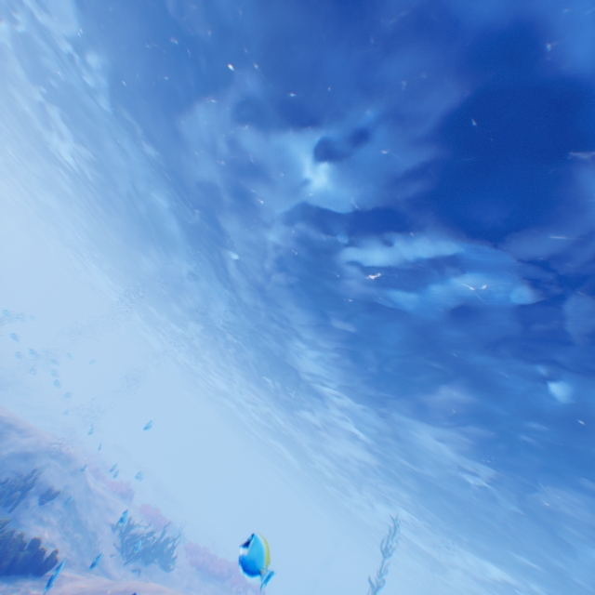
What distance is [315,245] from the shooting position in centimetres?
1109

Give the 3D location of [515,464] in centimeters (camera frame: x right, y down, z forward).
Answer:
(882, 675, 1203)

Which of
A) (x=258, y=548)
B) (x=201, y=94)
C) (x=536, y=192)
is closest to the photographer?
(x=258, y=548)

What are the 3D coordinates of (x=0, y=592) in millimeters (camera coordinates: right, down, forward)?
(-5507, 5473, 5516)

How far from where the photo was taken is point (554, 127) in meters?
5.40

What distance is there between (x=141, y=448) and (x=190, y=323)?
52.5 meters

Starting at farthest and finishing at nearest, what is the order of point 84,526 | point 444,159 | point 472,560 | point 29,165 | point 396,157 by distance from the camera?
point 29,165 > point 472,560 > point 84,526 > point 396,157 > point 444,159

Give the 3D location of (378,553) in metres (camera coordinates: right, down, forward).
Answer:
(11.97, 37.69, 43.78)

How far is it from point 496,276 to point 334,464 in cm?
2628

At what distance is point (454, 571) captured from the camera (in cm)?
2642

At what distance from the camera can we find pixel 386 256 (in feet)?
31.0

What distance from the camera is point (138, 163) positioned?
15109 millimetres

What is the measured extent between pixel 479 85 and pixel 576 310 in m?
5.60

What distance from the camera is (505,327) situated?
8.49 metres

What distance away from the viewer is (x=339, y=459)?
26.2 m

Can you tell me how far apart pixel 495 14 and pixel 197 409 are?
76065 millimetres

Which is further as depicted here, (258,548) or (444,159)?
(444,159)

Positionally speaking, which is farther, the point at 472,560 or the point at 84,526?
the point at 472,560

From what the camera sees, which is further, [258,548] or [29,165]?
[29,165]

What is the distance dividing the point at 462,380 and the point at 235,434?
54.4 metres

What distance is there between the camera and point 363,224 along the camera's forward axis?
9203mm

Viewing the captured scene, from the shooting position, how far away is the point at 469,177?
6.69m

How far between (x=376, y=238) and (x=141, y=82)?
10620mm
